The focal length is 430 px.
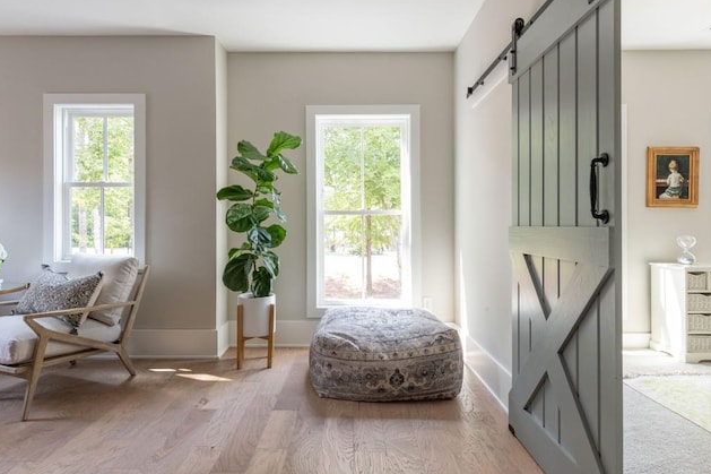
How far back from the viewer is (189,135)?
365 centimetres

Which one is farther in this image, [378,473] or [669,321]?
[669,321]

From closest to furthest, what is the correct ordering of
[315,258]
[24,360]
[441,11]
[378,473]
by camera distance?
[378,473] → [24,360] → [441,11] → [315,258]

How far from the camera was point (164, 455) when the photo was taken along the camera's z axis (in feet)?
6.73

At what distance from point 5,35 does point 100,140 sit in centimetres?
113

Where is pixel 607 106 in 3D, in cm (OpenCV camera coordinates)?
(85, -44, 145)

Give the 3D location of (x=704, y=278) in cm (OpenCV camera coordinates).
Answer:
(281, 34, 346)

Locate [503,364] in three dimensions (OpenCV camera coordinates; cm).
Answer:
(91, 78, 264)

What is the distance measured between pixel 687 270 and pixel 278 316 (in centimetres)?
345

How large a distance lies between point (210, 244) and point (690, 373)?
3837 mm

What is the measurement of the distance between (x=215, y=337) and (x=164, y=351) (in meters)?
0.44

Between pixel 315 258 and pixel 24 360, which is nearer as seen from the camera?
pixel 24 360

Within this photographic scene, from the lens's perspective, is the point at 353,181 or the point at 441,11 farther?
the point at 353,181

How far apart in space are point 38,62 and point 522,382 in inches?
174

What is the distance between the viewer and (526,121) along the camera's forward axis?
2.14m

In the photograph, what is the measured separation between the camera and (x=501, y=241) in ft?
8.69

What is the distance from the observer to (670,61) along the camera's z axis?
3.79 m

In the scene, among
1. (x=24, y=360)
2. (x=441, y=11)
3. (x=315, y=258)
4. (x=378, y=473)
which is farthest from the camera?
(x=315, y=258)

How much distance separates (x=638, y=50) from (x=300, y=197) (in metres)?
3.28

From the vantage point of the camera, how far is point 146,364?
3.45 m

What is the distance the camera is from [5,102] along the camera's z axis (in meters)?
3.64

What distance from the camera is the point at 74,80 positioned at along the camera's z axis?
366 cm

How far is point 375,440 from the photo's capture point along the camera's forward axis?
2.19m
